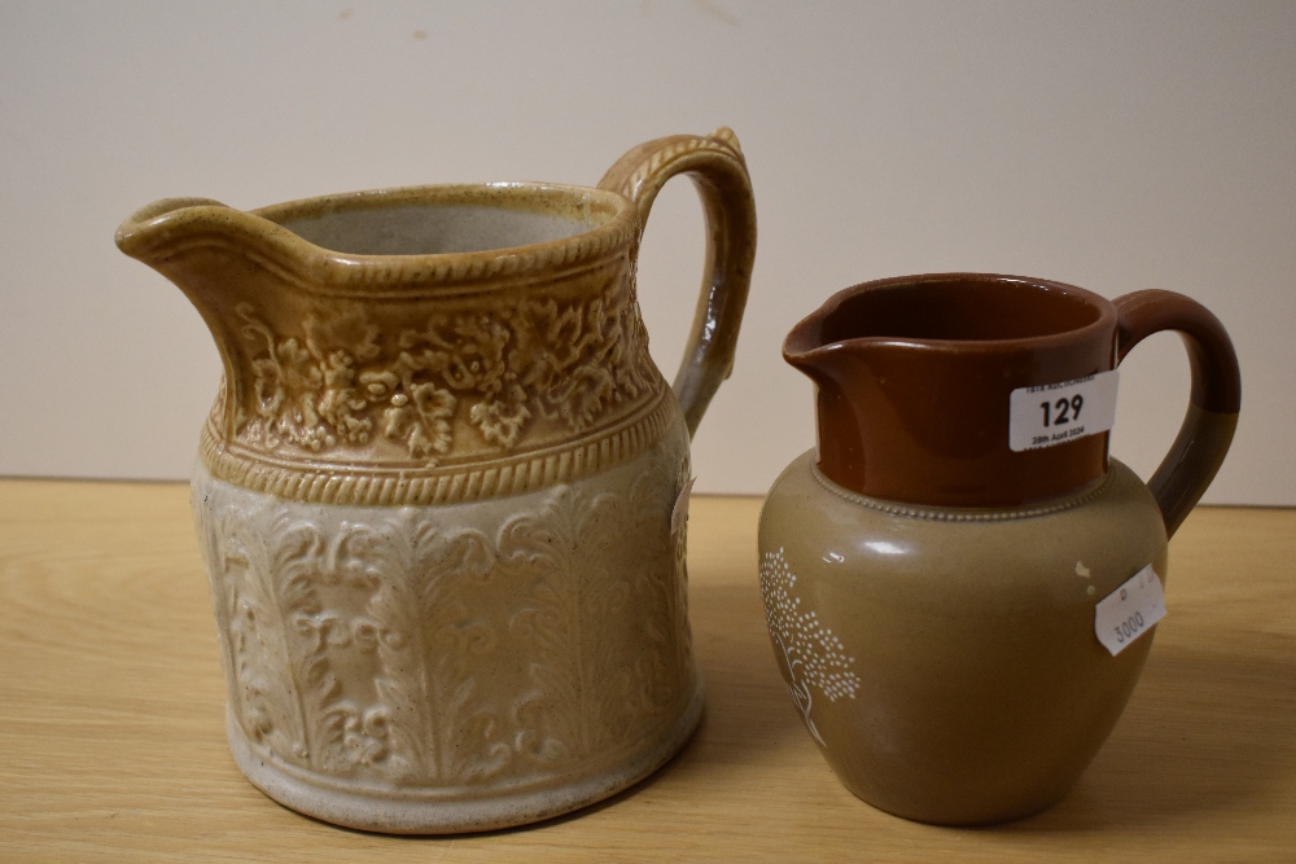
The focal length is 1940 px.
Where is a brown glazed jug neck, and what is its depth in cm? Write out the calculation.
Location: (949, 385)
Edge pixels: (817, 393), (1112, 367)
Apparent size = sqrt((1112 - 817)**2 + (393 - 367)**2) = 296 px
Physical size ~ 8.9 cm
Distance = focal length * physical size / apparent size = 1940 * 8.9 / 296 = 58.3 cm
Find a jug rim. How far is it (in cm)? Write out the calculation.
Location: (393, 267)
Edge pixels: (117, 236), (638, 232)
Apparent size = sqrt((638 - 117)**2 + (236 - 232)**2) = 521 px
Physical size ~ 15.5 cm
Distance = focal length * physical size / apparent size = 1940 * 15.5 / 521 = 57.7 cm
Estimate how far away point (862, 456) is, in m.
0.59
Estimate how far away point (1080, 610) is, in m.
0.57
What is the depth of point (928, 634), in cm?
57.2
